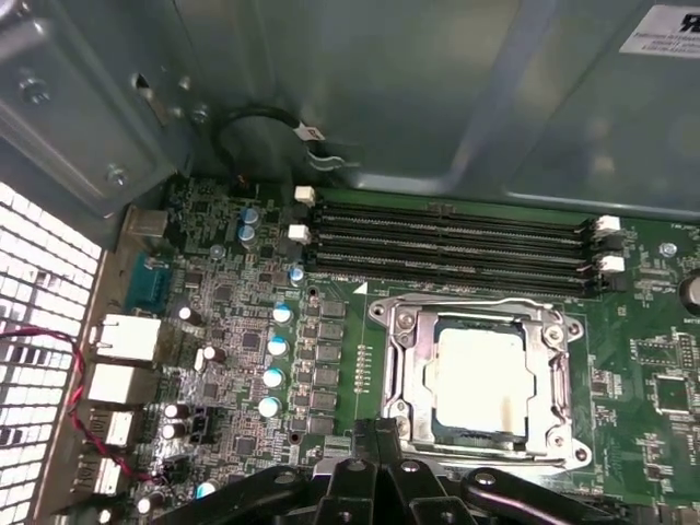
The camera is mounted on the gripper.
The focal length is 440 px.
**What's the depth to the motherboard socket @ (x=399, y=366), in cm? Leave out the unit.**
20

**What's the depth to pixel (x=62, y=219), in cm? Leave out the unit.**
15

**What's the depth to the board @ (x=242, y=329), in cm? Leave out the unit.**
21

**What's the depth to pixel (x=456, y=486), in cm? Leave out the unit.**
11

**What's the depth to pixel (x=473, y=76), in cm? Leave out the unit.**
15

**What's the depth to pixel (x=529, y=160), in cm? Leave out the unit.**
19

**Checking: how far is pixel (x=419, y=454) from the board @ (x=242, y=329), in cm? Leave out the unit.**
10

